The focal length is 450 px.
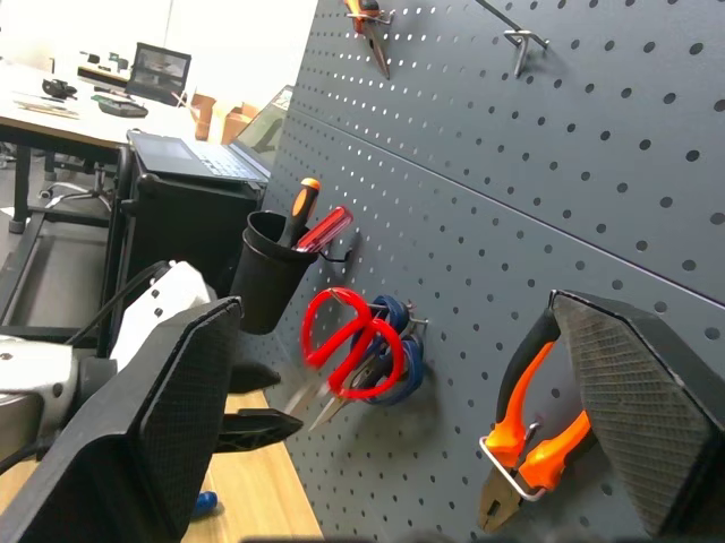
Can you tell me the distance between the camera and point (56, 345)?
259mm

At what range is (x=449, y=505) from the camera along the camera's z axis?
1.037 ft

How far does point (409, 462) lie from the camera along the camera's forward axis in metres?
0.36

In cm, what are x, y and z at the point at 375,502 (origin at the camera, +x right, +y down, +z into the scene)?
(1.6, 20.5, 39.1)

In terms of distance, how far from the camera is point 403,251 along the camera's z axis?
0.39 metres

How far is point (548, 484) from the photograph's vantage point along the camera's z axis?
0.787ft

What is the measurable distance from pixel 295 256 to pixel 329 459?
0.714 ft

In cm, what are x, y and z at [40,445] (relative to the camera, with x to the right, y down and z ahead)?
(-16.7, 9.1, 23.0)

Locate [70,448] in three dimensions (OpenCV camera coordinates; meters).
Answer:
(-0.038, 0.023, 0.057)

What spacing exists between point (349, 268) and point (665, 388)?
15.92 inches

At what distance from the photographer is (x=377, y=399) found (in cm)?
35.0

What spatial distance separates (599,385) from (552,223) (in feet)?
0.66

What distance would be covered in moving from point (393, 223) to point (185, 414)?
0.34 metres

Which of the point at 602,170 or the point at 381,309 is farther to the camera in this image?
the point at 381,309

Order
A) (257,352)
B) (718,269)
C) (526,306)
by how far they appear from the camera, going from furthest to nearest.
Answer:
(257,352) > (526,306) > (718,269)

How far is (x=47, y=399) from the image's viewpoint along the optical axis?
9.02 inches

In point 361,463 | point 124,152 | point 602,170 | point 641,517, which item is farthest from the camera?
point 124,152

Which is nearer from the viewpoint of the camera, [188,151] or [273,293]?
[273,293]

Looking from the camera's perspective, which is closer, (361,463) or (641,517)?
(641,517)

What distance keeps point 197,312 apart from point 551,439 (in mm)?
221

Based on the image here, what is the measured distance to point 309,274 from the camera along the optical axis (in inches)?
21.66

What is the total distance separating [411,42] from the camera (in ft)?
1.32

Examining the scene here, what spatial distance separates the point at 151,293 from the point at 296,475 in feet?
1.16
